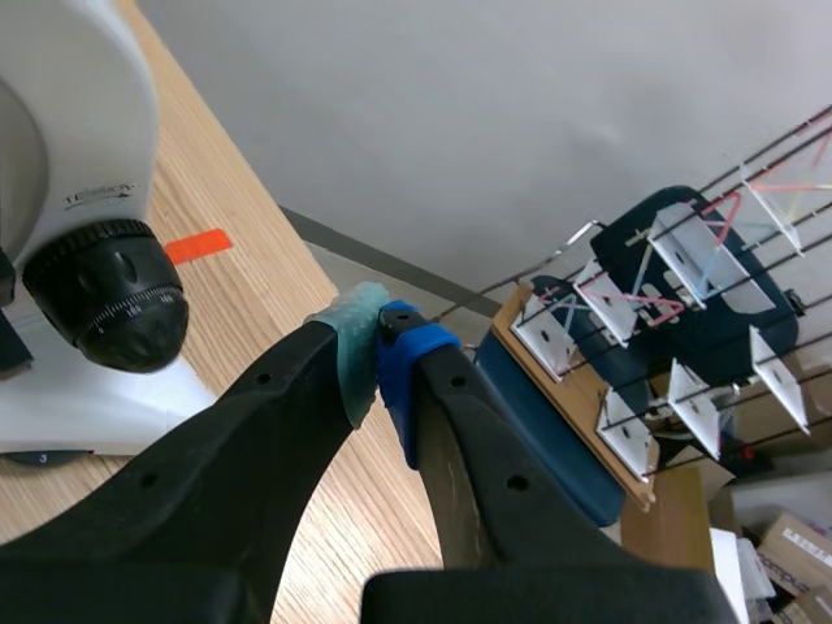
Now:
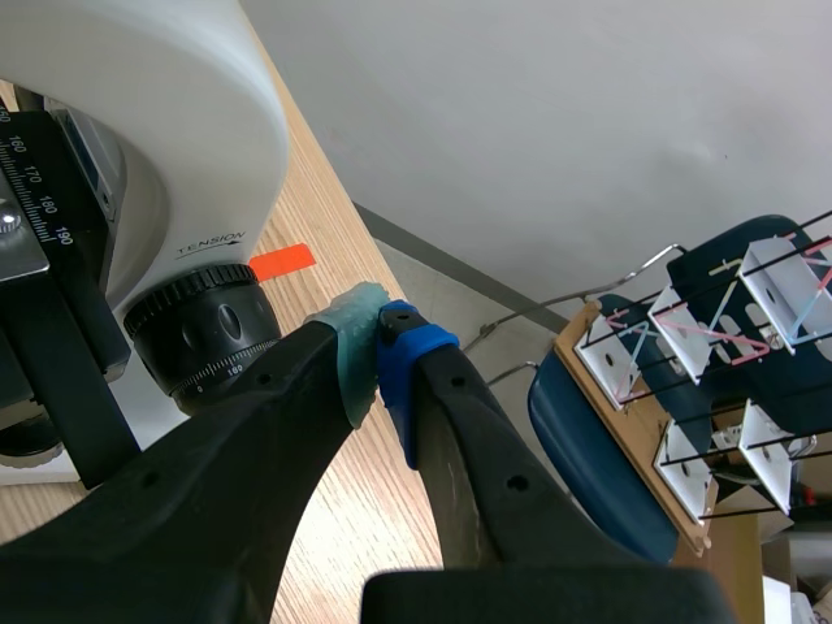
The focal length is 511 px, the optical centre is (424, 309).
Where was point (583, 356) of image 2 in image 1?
[519, 335]
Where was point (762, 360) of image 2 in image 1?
[679, 318]
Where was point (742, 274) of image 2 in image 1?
[652, 240]
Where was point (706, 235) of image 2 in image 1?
[621, 210]
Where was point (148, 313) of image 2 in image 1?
[45, 265]
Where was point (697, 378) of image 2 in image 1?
[625, 342]
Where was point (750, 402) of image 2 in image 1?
[676, 360]
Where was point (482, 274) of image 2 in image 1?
[421, 270]
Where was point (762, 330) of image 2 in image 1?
[678, 292]
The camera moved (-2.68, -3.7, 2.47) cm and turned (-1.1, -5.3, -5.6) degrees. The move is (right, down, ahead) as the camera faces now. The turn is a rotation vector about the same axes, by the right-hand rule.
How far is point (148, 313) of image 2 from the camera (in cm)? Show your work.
In image 1: (45, 265)
Lens distortion: small
With the camera's turn undone = (45, 265) rotated by (1.1, 5.3, 5.6) degrees = (119, 226)
Parallax in y = 226 - 313 = -87 px
Pixels from centre = 226 - 309 = -83 px
Depth = (focal length · move down - pixels from centre · move ahead) / parallax = (511 · (-3.7) - (-83) · 2.47) / (-87) = (-1890.7 - (-205.01)) / (-87) = -1685.69 / (-87) = 19.4 cm
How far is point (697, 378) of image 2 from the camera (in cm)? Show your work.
In image 1: (625, 342)
Lens distortion: small
With the camera's turn undone = (625, 342) rotated by (1.1, 5.3, 5.6) degrees = (677, 356)
Parallax in y = 356 - 378 = -22 px
Pixels from centre = 356 - 309 = 47 px
Depth = (focal length · move down - pixels from centre · move ahead) / parallax = (511 · (-3.7) - 47 · 2.47) / (-22) = (-1890.7 - 116.09) / (-22) = -2006.79 / (-22) = 91.2 cm
